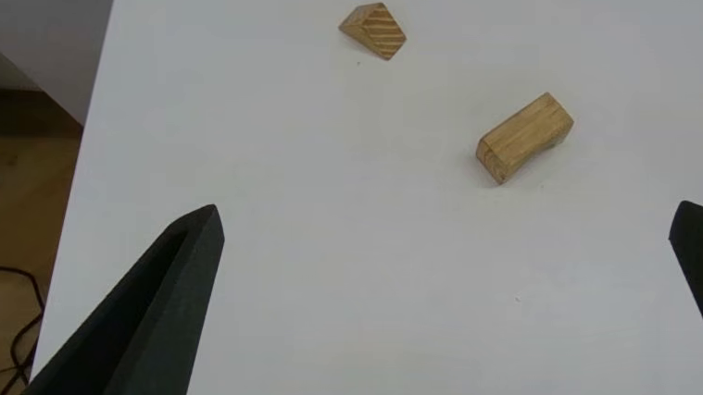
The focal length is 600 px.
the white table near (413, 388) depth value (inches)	14.7
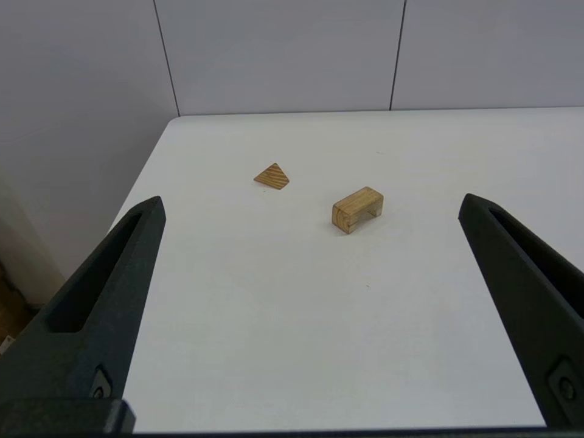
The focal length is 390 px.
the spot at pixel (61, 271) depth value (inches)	42.5
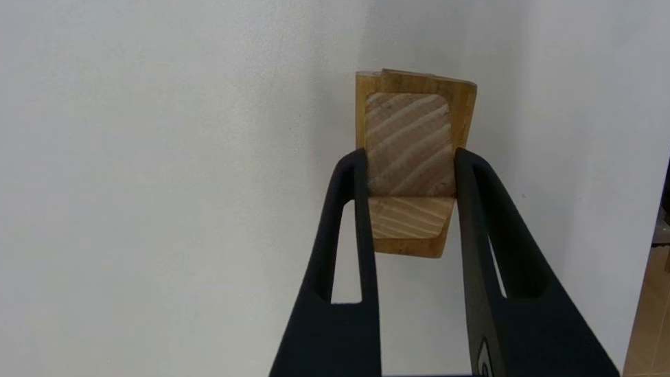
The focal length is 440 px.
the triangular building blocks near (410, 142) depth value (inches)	4.9
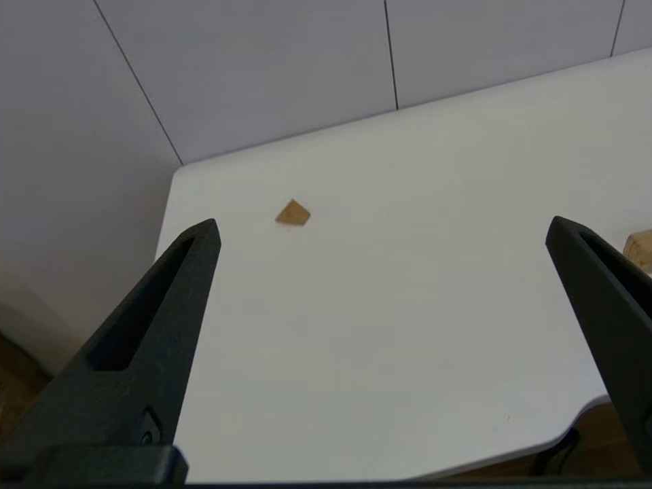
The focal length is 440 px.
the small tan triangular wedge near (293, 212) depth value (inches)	24.8
